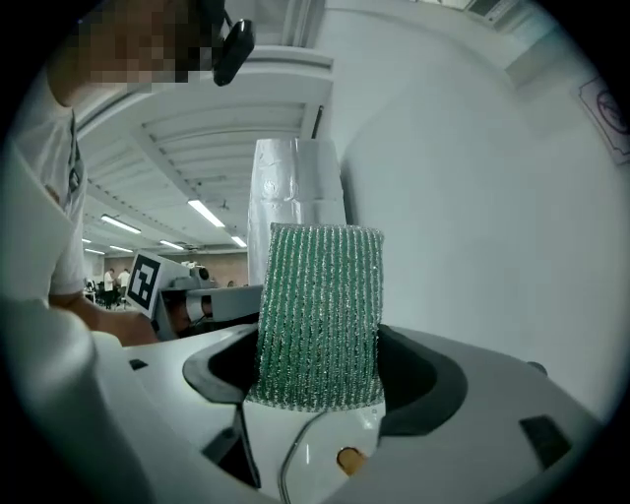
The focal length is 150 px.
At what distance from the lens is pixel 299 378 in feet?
0.253

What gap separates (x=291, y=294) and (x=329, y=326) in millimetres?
32

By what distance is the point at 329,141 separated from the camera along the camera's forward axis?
0.599 metres

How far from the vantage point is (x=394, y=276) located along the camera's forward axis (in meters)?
0.385

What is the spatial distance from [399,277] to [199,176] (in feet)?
8.865

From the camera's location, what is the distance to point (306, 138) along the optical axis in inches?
51.91

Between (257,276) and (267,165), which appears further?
(267,165)

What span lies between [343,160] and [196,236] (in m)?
5.231

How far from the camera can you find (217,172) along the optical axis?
69.63 inches

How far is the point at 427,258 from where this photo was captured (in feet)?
0.920

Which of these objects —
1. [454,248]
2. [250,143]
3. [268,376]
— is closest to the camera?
[268,376]

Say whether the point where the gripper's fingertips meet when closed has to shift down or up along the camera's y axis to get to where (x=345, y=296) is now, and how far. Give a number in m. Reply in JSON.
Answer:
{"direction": "up", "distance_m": 0.022}

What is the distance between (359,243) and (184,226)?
4775 millimetres

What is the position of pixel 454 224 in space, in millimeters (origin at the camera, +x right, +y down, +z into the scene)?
(258, -51, 218)

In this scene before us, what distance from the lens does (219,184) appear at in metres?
2.031

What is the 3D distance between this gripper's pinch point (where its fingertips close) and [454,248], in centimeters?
29.4

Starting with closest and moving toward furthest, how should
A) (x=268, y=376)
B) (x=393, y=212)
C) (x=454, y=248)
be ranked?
(x=268, y=376)
(x=454, y=248)
(x=393, y=212)

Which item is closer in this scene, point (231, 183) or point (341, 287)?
point (341, 287)

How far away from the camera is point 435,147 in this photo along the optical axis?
0.745 feet

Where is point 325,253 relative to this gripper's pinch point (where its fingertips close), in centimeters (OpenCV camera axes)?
(1.3, -5.2, 0.0)

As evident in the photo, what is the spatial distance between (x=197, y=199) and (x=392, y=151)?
8.233 ft

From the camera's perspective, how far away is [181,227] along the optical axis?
10.457ft

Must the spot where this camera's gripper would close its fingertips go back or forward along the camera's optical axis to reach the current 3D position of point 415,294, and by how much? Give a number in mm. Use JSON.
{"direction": "forward", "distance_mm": 201}

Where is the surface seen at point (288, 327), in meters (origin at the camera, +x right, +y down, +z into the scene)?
(-0.019, 0.050, 0.091)

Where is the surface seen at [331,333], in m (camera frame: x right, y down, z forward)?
(0.009, 0.053, 0.089)

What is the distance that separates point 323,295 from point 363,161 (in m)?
0.586

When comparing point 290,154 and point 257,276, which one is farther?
point 290,154
